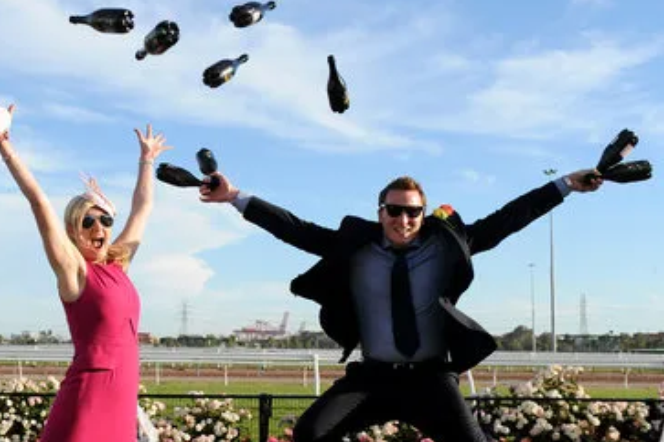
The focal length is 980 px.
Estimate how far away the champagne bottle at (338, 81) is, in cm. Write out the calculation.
Edges: (330, 54), (341, 113)
Real size ≈ 30.5 cm
Size in pixels = √((341 - 330)² + (113 - 54)²) = 60 px
Distance = focal length · real size / size in pixels = 980 · 30.5 / 60 = 498.2 cm
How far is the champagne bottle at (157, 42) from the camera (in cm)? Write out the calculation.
Edges: (175, 22), (137, 60)
Real size ≈ 26.7 cm
Size in pixels = √((175 - 137)² + (60 - 22)²) = 54 px
Distance = focal length · real size / size in pixels = 980 · 26.7 / 54 = 484.6 cm
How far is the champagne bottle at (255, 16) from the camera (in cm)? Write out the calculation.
Edges: (229, 20), (277, 4)
Real size ≈ 26.1 cm
Size in pixels = √((277 - 229)² + (20 - 4)²) = 51 px
Distance = focal length · real size / size in pixels = 980 · 26.1 / 51 = 501.5 cm
